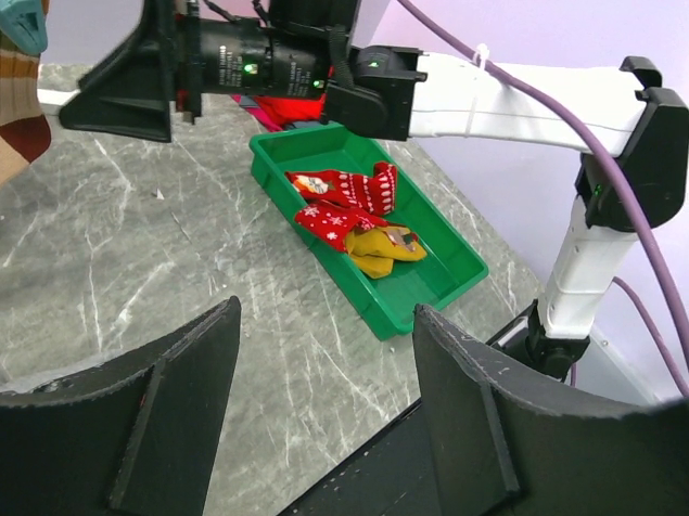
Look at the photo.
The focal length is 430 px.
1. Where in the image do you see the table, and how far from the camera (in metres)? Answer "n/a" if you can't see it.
323,323, 0.57 m
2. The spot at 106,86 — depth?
0.30 m
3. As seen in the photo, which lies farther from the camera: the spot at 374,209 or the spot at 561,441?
the spot at 374,209
